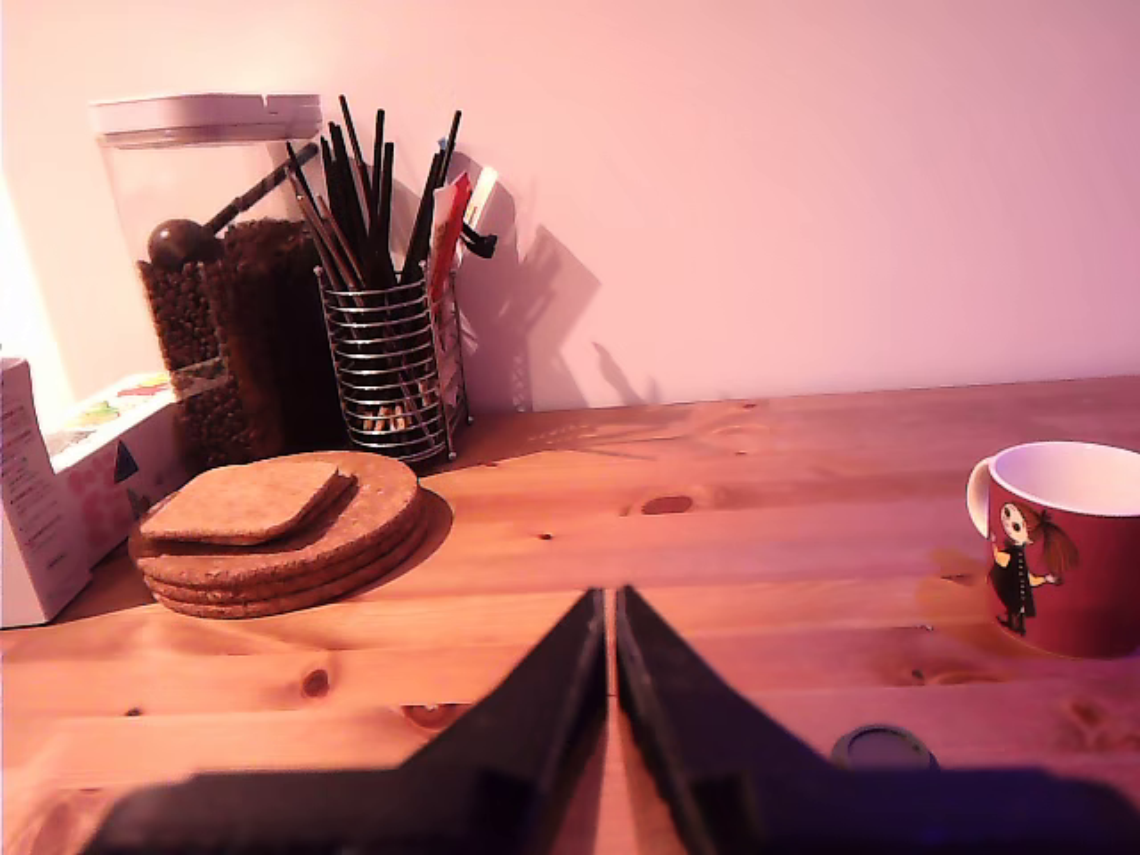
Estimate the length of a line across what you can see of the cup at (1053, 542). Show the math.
Actual span ~ 10.1 cm
Edge pixels: (1053, 442), (1053, 651)
Apparent span = 651 - 442 = 209 px
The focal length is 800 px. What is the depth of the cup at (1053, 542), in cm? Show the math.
Depth = focal length * actual span / apparent span = 800 * 10.1 / 209 = 38.7 cm
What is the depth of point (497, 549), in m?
0.540
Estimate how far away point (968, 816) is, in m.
0.054
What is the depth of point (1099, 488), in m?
0.400
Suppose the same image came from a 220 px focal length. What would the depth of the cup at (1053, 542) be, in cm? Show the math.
Depth = focal length * actual span / apparent span = 220 * 10.1 / 209 = 10.6 cm
